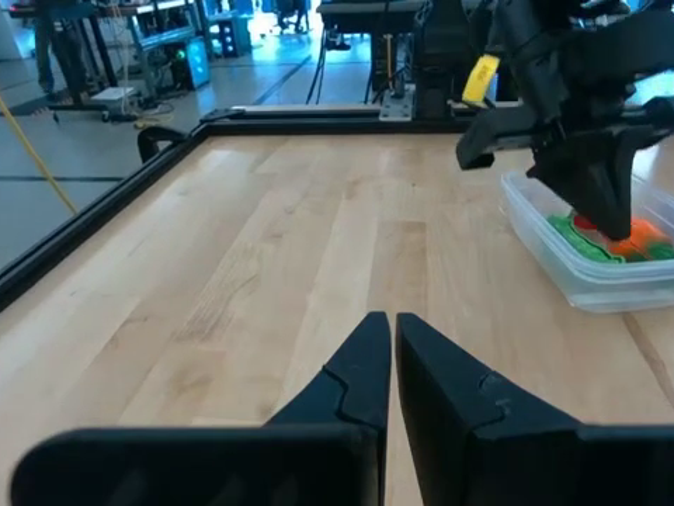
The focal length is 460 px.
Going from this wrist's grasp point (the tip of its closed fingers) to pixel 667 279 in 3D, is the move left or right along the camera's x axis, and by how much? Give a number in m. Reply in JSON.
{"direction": "right", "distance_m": 0.206}

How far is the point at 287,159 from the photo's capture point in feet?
2.091

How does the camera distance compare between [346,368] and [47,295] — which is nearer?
[346,368]

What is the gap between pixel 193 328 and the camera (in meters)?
0.347

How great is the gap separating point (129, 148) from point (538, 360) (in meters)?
3.570

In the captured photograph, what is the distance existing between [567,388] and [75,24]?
189.06 inches

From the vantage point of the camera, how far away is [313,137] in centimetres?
71.4

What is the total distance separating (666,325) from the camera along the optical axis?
0.310 metres

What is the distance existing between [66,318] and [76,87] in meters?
4.462

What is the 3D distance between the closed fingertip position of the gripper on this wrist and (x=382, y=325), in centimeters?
1.2

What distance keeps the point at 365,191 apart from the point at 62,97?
15.604 ft

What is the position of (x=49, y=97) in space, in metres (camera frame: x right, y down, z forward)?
(-2.676, -1.448, 4.313)

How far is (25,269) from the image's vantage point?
0.413m

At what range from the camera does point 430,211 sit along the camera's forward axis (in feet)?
1.571

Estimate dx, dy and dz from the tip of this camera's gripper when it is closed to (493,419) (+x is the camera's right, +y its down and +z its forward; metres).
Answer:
(0.006, 0.002, -0.050)

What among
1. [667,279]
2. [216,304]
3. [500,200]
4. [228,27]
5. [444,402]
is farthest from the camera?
[228,27]

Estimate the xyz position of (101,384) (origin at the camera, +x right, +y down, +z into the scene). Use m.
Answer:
(-0.156, 0.087, 0.304)

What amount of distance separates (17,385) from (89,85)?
470.2cm

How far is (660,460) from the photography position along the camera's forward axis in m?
0.035

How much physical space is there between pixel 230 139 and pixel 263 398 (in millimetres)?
532

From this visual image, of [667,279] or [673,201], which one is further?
[673,201]

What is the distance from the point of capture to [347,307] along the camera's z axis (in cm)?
35.5

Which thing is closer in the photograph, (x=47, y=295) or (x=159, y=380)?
(x=159, y=380)

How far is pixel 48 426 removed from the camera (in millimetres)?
278

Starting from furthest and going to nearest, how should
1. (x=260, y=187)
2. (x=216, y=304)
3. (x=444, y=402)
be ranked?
(x=260, y=187)
(x=216, y=304)
(x=444, y=402)

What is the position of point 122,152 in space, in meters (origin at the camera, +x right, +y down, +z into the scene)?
(-1.512, -0.710, 3.263)

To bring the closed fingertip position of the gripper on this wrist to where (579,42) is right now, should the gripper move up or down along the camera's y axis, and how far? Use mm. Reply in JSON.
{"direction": "up", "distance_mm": 159}
